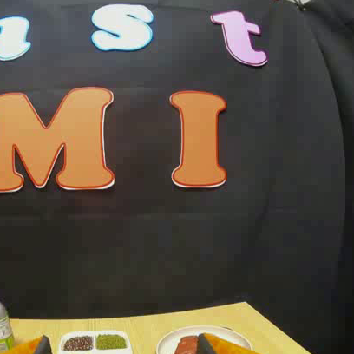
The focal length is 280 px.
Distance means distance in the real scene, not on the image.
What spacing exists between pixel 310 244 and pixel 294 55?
76.9cm

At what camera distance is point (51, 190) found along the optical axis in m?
0.700

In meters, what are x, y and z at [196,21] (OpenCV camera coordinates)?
(0.094, -0.601, 0.821)

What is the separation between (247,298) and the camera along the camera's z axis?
827mm

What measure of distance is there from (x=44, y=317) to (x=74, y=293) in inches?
5.49

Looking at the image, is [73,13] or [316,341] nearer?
[73,13]

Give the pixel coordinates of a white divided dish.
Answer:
(96, 352)

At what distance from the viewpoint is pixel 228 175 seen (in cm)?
81.3

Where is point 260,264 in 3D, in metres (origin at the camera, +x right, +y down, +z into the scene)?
(0.273, 0.299, 0.830)

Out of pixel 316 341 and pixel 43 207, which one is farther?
pixel 316 341

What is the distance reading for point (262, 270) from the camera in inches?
32.69

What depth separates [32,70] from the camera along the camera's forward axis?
2.279 feet

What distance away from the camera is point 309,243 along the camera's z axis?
0.849m

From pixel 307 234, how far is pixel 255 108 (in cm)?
48.2

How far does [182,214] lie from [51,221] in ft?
1.182

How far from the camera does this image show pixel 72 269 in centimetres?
70.5

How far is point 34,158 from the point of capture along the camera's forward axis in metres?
0.686

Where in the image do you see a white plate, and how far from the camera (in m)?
[170, 345], 0.508 m
